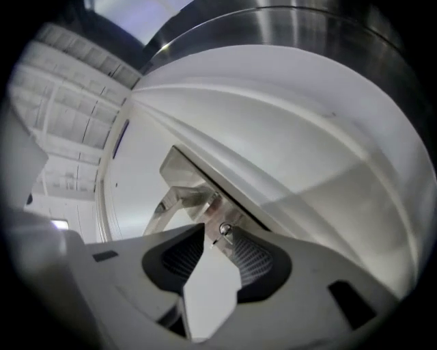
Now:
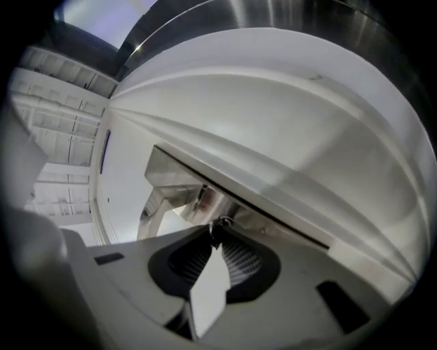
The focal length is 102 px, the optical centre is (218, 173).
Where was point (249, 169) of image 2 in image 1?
[255, 185]
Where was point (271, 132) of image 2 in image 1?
[279, 157]
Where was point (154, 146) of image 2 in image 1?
[173, 146]
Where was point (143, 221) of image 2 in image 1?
[155, 215]
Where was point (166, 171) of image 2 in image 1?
[182, 173]
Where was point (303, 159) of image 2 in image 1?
[303, 185]
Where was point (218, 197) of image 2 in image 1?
[225, 205]
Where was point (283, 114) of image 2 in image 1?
[292, 143]
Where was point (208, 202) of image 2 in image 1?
[216, 208]
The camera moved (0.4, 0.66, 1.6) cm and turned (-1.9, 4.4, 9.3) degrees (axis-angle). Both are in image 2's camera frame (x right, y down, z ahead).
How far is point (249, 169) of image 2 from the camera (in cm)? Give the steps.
In image 1: (255, 185)
Lens distortion: small
Corrected for the turn = (255, 185) rotated by (1.9, -4.4, -9.3) degrees = (247, 176)
Parallax in y = 176 - 169 = 7 px, too small to triangulate
Depth by eye: about 8.9 cm
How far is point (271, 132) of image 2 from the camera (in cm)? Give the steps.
In image 1: (279, 157)
Lens distortion: too large to triangulate
Depth by eye: about 7.4 cm
